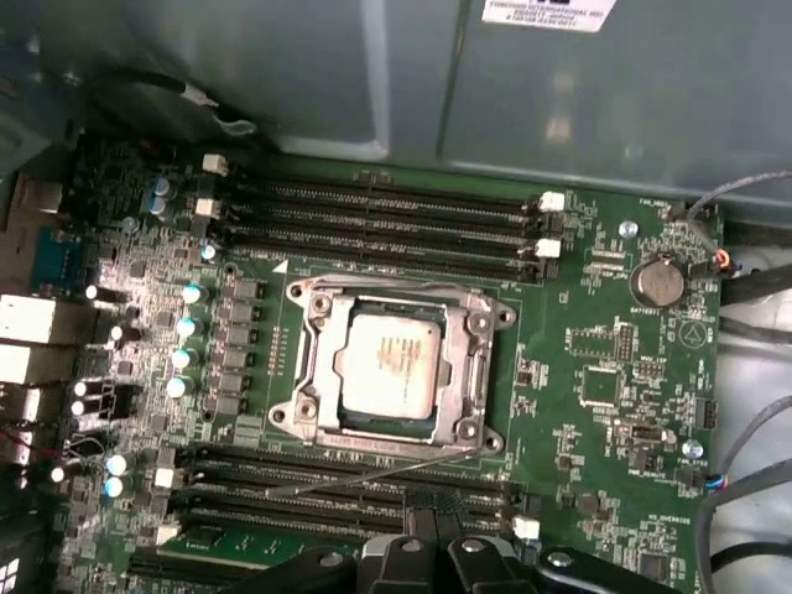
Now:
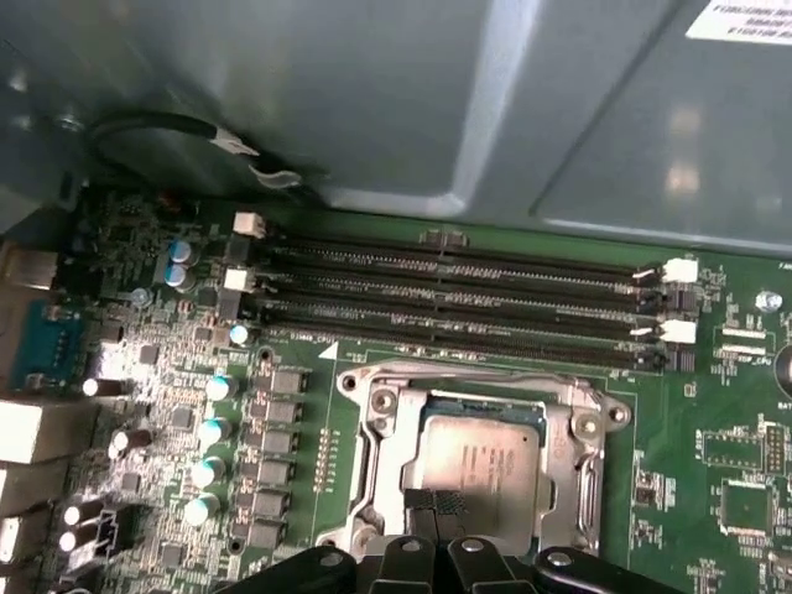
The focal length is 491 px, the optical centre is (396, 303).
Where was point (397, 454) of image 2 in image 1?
[331, 344]
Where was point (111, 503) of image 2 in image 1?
[111, 382]
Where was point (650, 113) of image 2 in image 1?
[486, 73]
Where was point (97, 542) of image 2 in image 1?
[100, 410]
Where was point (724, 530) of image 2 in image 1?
[583, 403]
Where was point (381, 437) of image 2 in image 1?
[319, 331]
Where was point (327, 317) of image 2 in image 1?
[279, 239]
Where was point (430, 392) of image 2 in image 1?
[357, 297]
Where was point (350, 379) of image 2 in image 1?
[298, 288]
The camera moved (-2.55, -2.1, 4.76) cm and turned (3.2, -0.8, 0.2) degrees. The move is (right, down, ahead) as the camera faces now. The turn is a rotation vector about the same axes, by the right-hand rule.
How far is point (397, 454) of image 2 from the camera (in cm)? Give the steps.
Match in image 1: (331, 344)
Lens distortion: small
Corrected for the turn = (331, 344) rotated by (-3.2, 0.8, -0.2) degrees = (338, 372)
Shift in y = 372 - 454 = -82 px
Pixels from centre = 372 - 303 = 69 px
Depth = (focal length * move down - pixels from centre * move ahead) / shift = (491 * (-2.1) - 69 * 4.76) / (-82) = (-1031.1 - 328.44) / (-82) = -1359.54 / (-82) = 16.6 cm
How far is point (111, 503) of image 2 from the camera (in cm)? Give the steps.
Match in image 1: (111, 382)
Lens distortion: small
Corrected for the turn = (111, 382) rotated by (-3.2, 0.8, -0.2) degrees = (117, 411)
Shift in y = 411 - 503 = -92 px
Pixels from centre = 411 - 303 = 108 px
Depth = (focal length * move down - pixels from centre * move ahead) / shift = (491 * (-2.1) - 108 * 4.76) / (-92) = (-1031.1 - 514.08) / (-92) = -1545.18 / (-92) = 16.8 cm
